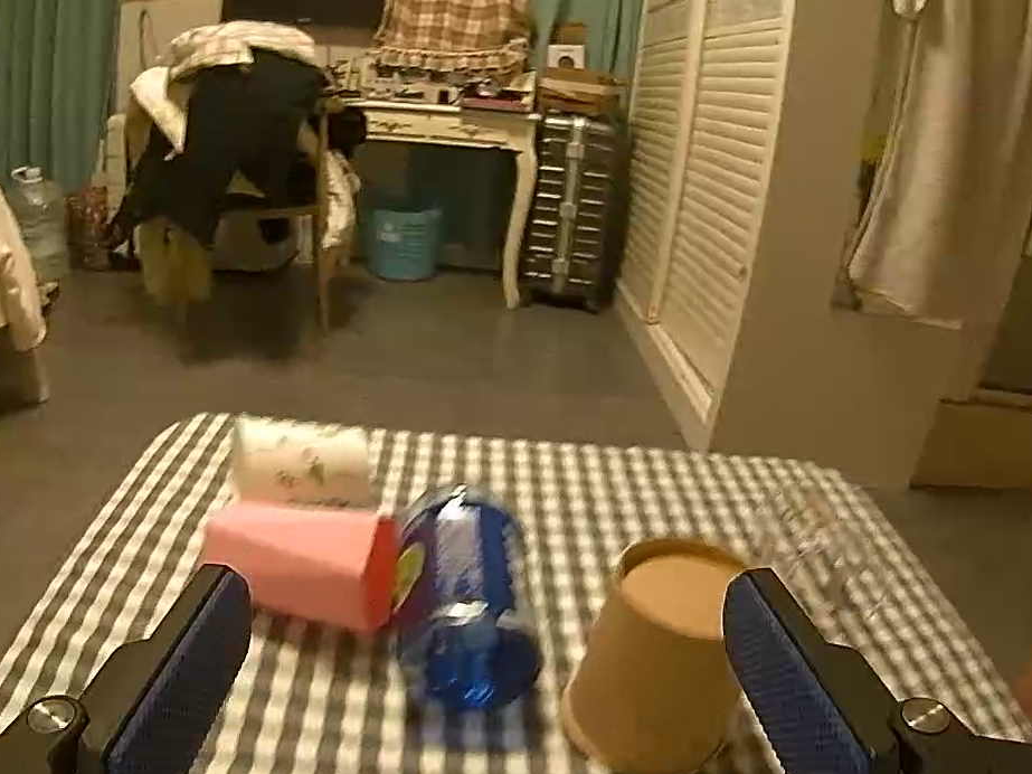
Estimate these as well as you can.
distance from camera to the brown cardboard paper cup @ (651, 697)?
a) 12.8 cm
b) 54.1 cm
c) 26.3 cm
c)
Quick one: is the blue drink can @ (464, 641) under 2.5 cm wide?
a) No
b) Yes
a)
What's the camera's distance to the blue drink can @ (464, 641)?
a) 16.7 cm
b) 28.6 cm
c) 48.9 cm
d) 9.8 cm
b)
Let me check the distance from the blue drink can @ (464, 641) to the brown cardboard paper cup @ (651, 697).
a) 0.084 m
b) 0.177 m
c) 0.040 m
a)
